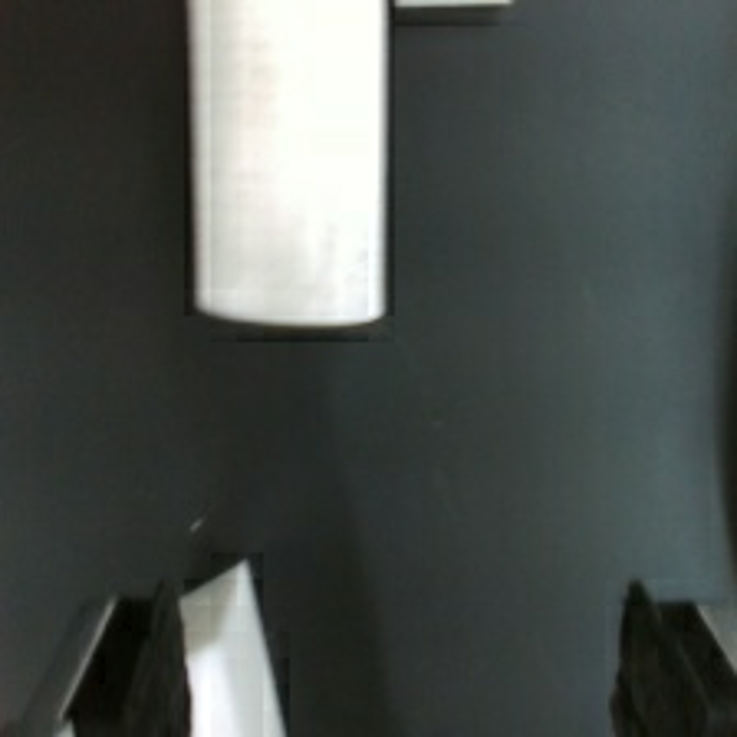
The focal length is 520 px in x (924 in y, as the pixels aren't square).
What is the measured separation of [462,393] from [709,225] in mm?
75

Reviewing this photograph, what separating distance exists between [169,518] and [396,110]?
3.58 inches

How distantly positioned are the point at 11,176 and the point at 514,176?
0.449ft

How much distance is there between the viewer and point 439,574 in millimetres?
153

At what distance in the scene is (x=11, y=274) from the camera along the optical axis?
0.142 meters

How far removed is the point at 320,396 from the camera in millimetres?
148

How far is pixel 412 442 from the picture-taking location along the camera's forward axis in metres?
0.150

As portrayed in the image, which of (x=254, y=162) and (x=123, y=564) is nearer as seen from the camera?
(x=254, y=162)

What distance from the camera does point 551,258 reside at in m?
0.147

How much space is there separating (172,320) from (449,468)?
0.267 ft

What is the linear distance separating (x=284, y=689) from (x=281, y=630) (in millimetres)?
10

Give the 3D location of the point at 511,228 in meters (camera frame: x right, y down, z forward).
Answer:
(0.039, -0.021, 0.146)

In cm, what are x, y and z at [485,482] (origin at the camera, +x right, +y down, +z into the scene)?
(3.2, 2.0, 15.1)

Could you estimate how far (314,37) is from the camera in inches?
4.06

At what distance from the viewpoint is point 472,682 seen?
15.5 cm

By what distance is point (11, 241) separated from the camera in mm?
141

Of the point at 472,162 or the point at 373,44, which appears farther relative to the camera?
the point at 472,162

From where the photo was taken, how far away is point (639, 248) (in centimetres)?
14.8

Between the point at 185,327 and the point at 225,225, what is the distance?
0.044m

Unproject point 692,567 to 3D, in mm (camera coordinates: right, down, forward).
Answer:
(95, 34, 155)
